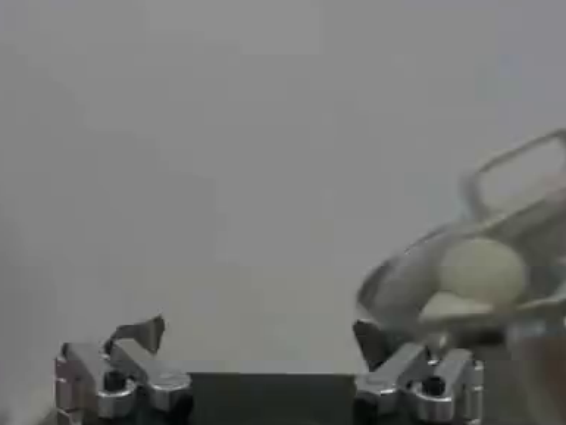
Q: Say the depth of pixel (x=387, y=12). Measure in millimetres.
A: Its depth is about 687 mm.
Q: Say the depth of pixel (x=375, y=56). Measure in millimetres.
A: Its depth is about 693 mm.
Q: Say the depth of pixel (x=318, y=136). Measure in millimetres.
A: Its depth is about 704 mm.
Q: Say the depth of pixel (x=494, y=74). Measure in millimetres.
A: Its depth is about 687 mm.
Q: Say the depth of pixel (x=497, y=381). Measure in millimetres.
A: Its depth is about 263 mm.
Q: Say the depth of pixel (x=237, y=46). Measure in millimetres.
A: Its depth is about 707 mm.
